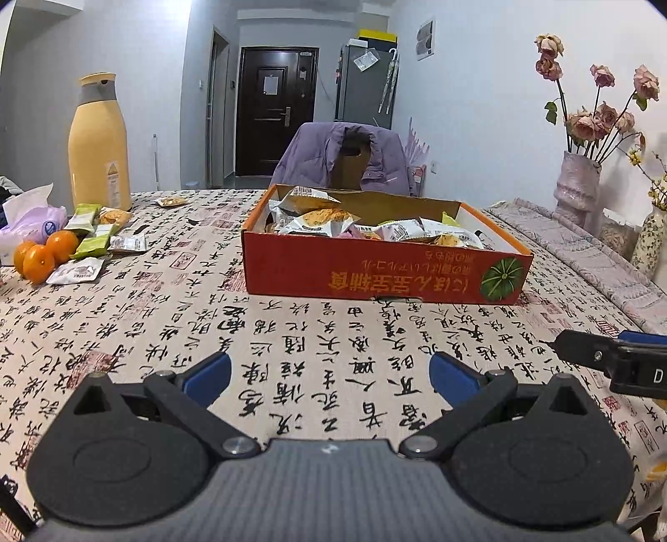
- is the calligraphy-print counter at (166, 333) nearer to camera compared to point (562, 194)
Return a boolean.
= True
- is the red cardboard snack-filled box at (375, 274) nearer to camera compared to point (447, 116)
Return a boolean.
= True
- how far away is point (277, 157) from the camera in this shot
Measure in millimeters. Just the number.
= 4470
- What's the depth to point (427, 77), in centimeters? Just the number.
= 188
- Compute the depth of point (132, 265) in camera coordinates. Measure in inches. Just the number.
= 14
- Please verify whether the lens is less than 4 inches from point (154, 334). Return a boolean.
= False
